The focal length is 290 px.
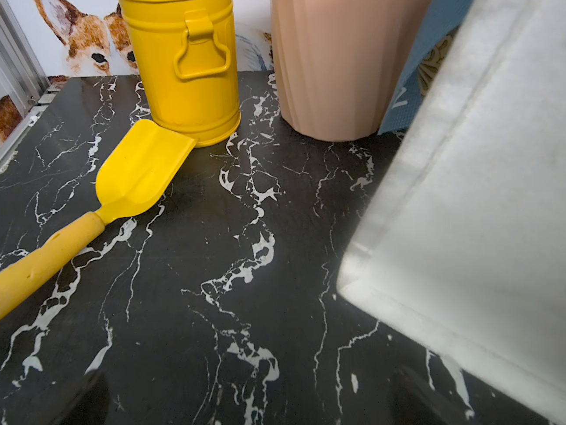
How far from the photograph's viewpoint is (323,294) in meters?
0.187

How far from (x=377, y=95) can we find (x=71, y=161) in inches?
10.77

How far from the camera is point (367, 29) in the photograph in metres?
0.198

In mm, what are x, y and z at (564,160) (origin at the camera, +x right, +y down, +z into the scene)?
(81, -14, 96)

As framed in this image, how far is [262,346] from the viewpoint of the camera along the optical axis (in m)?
0.164

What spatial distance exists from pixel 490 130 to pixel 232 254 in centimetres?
15.1

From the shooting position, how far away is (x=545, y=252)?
4.64 inches

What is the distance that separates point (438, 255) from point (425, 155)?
52 mm

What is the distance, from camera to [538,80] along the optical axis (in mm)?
86

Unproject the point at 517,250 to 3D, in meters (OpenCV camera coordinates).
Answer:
(0.088, 0.014, 0.123)

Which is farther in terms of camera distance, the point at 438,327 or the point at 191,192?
the point at 191,192

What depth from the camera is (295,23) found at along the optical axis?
0.213 meters

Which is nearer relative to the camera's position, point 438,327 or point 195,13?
point 438,327

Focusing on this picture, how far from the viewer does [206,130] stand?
262 millimetres

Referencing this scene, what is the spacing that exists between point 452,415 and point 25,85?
496 millimetres

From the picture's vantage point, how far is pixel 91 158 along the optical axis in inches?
10.08

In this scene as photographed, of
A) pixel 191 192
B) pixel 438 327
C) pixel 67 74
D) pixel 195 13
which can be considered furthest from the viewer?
pixel 67 74

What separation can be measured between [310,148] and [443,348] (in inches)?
7.00

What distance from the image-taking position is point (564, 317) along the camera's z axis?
0.133 meters

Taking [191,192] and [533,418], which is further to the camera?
[191,192]

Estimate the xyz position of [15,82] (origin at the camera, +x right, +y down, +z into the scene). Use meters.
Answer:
(-0.334, -0.152, 0.333)

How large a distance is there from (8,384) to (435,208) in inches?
8.96

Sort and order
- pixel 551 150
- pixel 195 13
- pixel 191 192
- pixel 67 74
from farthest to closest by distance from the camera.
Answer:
pixel 67 74, pixel 191 192, pixel 195 13, pixel 551 150
